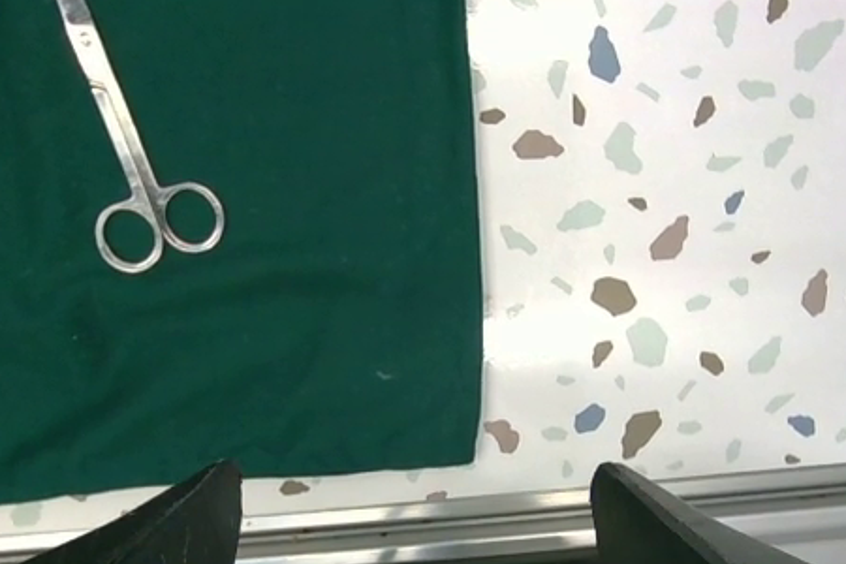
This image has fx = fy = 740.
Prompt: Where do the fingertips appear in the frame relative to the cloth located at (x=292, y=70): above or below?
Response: Below

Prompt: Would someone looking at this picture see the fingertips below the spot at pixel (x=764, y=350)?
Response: Yes

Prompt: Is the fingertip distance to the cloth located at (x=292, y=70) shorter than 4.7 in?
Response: No

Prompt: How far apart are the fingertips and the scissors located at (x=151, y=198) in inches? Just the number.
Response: 8.3

